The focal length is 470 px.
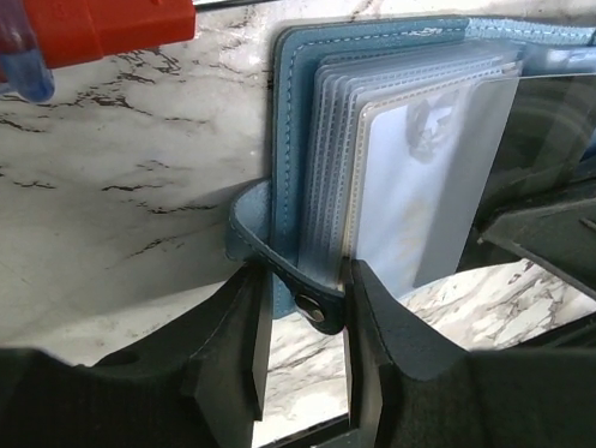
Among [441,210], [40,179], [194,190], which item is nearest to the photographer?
[40,179]

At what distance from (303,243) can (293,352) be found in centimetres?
7.1

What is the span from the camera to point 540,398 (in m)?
0.031

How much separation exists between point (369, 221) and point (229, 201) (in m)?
0.040

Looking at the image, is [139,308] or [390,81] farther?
[139,308]

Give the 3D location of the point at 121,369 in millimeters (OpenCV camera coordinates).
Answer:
(-25, 20, 68)

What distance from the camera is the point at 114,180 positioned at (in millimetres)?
113

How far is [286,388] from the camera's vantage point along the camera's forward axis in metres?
0.218

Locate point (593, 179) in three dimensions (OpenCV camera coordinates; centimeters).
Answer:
(10.8, -1.6, 16.3)

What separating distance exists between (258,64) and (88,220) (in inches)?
2.18

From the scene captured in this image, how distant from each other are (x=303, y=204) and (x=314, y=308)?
0.030 metres

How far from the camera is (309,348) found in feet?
0.672

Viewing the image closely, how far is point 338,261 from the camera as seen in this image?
14.3 cm

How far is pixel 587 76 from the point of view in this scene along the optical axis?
0.453ft

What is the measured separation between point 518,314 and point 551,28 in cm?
22.3

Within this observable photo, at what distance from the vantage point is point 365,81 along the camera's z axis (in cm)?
10.9

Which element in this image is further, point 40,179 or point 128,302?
point 128,302

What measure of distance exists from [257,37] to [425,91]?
1.68 inches

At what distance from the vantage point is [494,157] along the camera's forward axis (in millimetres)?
146

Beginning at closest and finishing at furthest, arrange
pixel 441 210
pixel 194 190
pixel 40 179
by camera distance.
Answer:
pixel 40 179 → pixel 194 190 → pixel 441 210

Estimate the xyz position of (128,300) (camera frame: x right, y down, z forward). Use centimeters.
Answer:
(-4.8, 2.2, 13.9)

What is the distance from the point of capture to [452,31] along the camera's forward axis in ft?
0.419
